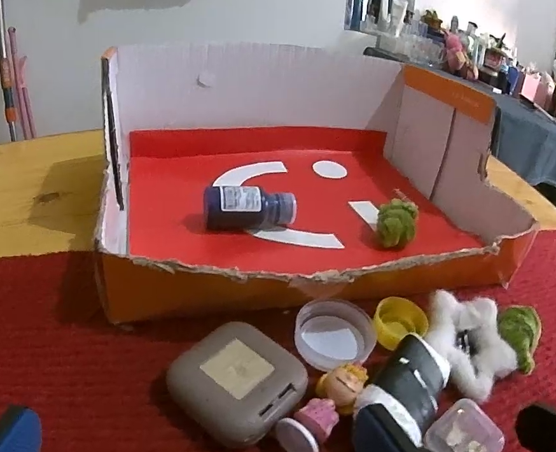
[request] please estimate depth for the spot at 77,409
No need to be exact.
[reply] 0.13 metres
[request] Is the spot at 319,36 or the spot at 385,294 the nearer one?
[reply] The spot at 385,294
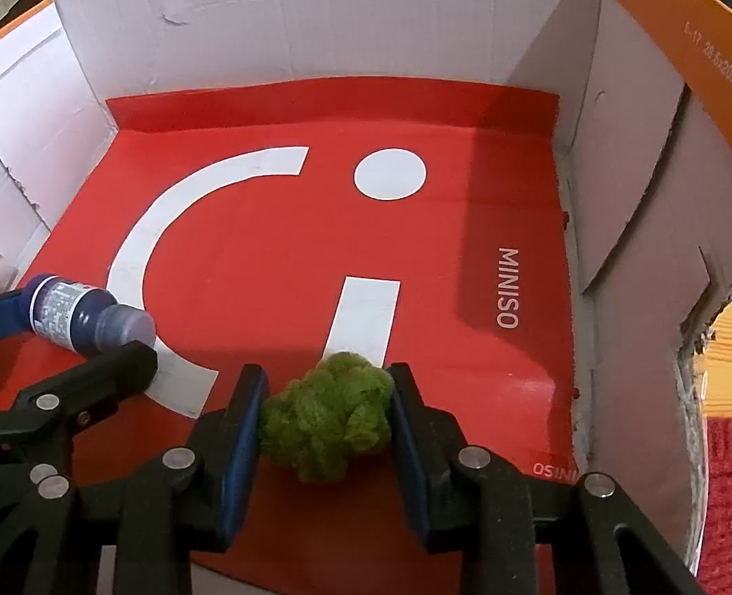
[request] please estimate depth for the spot at 661,167
No need to be exact.
[reply] 0.09 metres
[request] Is the spot at 601,342 or the spot at 437,231 the nearer one?
[reply] The spot at 601,342
